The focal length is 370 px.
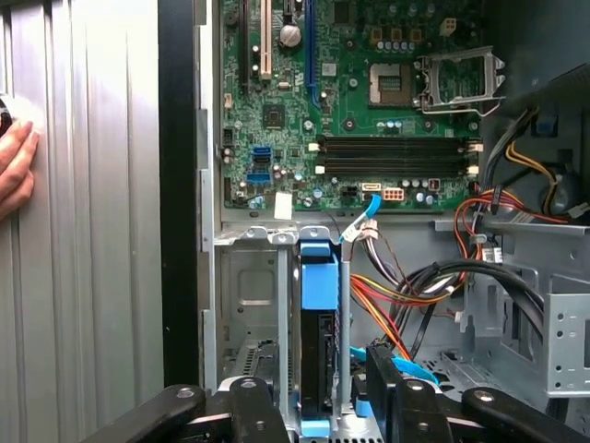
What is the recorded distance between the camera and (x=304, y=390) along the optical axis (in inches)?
8.44

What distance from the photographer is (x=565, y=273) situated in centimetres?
23.7

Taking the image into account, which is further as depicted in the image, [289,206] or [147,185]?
[147,185]

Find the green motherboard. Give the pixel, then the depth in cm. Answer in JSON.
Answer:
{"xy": [369, 120], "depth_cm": 34.1}

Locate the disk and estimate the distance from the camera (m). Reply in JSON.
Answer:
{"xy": [316, 352], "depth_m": 0.214}

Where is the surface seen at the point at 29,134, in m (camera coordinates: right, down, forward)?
(-0.251, -0.087, 0.341)

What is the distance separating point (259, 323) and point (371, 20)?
307 millimetres

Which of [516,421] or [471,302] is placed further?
[471,302]

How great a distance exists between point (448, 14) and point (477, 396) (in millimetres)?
351

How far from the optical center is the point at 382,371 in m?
0.12

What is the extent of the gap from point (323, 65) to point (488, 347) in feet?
0.99

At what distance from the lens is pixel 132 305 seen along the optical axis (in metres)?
0.36

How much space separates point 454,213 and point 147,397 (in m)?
0.36

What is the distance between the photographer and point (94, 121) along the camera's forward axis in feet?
1.16

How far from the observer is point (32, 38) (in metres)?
0.35

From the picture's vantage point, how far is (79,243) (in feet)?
1.17

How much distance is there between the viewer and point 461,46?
0.34 metres

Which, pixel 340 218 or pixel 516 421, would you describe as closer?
pixel 516 421

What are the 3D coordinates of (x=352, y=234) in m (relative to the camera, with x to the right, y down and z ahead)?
(0.046, 0.007, 0.292)
